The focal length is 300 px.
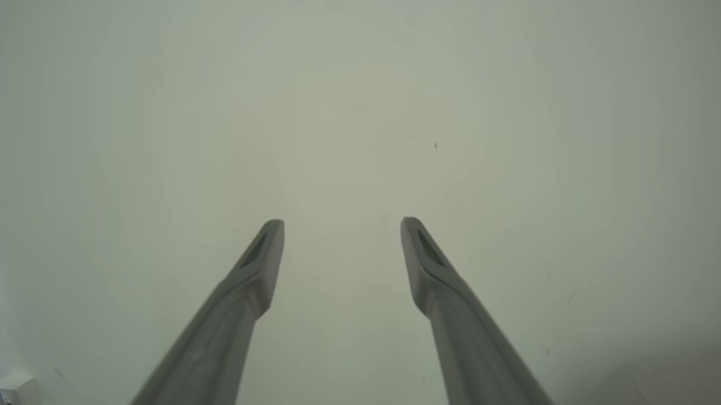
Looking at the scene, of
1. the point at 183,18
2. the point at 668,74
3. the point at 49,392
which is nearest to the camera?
the point at 668,74

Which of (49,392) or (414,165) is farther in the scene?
(49,392)

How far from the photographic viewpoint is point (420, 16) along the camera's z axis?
398 millimetres

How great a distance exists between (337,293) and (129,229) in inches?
15.59

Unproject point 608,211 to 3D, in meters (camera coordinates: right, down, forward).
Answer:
(0.334, 0.013, 0.396)

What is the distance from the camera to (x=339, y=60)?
421mm

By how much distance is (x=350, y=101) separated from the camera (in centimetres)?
42.7

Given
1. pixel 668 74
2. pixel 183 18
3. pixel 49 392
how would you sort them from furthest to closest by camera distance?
pixel 49 392 > pixel 183 18 > pixel 668 74

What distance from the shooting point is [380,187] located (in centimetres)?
43.7

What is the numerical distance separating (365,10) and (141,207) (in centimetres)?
48.5

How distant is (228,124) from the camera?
0.458 m

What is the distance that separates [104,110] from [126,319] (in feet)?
1.289

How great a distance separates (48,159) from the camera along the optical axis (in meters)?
0.520

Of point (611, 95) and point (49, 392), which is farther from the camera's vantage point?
point (49, 392)

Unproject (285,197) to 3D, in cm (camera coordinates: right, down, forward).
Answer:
(-11.7, -0.8, 46.1)

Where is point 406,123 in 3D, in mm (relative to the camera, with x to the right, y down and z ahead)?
(64, -110, 420)

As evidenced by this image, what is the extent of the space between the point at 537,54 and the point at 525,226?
22.3cm

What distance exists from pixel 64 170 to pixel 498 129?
2.430 ft

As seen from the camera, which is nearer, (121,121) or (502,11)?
(502,11)

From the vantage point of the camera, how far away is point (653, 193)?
38.4cm

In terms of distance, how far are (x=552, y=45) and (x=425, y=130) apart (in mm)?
184

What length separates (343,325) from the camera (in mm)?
478

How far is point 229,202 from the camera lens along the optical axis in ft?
1.563
